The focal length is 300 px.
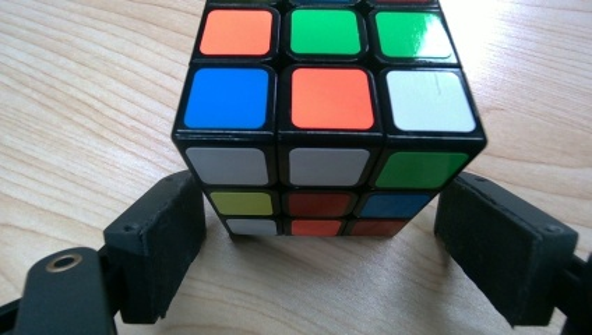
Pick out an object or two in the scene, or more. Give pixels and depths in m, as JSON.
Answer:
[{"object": "cube", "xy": [328, 105], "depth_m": 0.051}]

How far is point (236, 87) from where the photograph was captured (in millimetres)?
53

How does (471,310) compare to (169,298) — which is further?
(471,310)

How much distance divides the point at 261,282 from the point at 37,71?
0.143 meters

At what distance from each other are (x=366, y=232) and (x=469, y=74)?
9.5cm

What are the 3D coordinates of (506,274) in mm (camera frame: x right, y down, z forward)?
(45, 23, 64)

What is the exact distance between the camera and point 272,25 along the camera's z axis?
6.0 cm

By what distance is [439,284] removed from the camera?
95 mm

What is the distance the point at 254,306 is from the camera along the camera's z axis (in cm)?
9.2

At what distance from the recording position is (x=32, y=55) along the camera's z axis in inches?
5.72

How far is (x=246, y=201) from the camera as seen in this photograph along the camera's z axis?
0.069m

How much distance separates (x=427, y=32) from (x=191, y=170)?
5.3 centimetres

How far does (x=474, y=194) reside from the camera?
0.074m

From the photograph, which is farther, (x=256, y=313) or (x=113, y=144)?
(x=113, y=144)

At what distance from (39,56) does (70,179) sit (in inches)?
3.01

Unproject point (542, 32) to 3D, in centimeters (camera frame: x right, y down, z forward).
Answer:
(12.5, -6.9, 15.2)

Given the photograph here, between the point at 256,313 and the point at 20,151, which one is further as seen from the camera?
the point at 20,151

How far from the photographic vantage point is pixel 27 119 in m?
0.126
